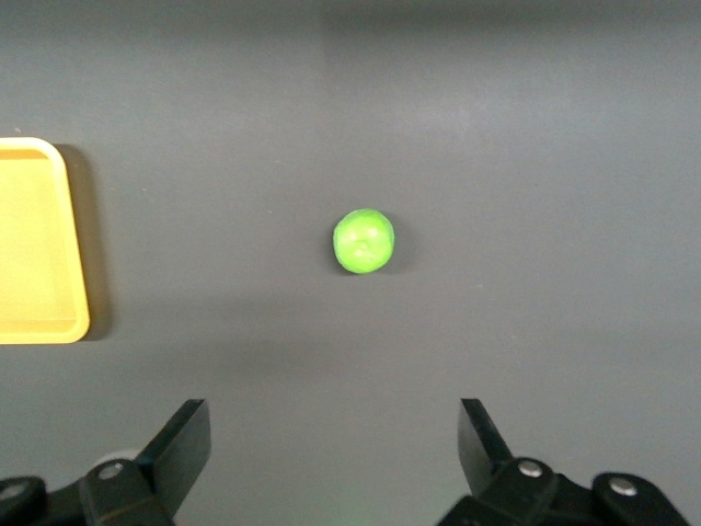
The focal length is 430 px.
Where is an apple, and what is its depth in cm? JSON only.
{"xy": [362, 240], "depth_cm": 47.4}
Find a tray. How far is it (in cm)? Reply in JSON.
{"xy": [38, 242], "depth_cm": 56.1}
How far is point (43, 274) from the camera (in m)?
0.569
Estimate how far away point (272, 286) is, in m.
0.568
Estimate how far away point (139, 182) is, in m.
0.543
